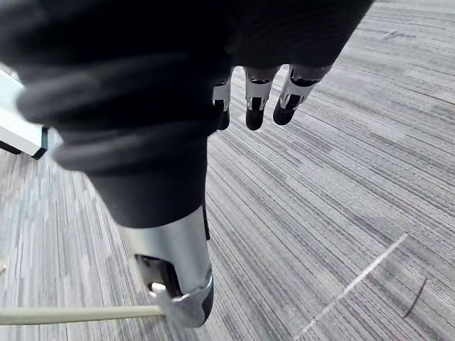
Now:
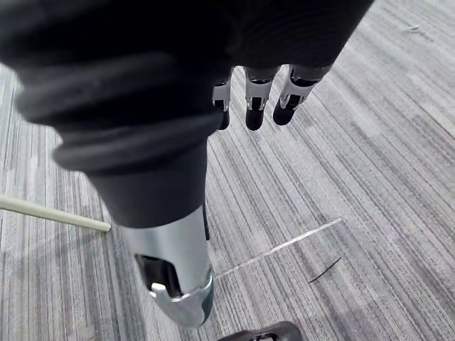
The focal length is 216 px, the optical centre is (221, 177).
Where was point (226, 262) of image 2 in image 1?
[299, 318]
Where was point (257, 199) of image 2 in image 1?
[306, 237]
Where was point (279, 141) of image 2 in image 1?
[306, 174]
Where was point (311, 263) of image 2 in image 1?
[396, 293]
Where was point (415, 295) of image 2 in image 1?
out of view
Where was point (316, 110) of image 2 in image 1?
[330, 134]
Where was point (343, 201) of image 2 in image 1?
[399, 214]
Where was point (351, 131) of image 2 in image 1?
[374, 142]
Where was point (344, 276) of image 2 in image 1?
[440, 298]
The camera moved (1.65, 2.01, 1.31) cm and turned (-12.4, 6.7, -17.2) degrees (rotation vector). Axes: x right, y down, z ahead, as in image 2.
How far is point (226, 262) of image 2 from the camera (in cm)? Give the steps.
In image 1: (299, 318)
Lens distortion: small
Without the rotation = (299, 318) rotated by (12.4, -6.7, 17.2) degrees = (233, 267)
Parallax in x = 233 - 226 = 7 px, too small to triangulate
Depth ≈ 52.8 cm
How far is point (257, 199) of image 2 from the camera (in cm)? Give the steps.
In image 1: (306, 237)
Lens distortion: small
Without the rotation = (306, 237) rotated by (12.4, -6.7, 17.2) degrees = (262, 205)
Parallax in y = 205 - 199 = 6 px, too small to triangulate
Depth ≈ 57.8 cm
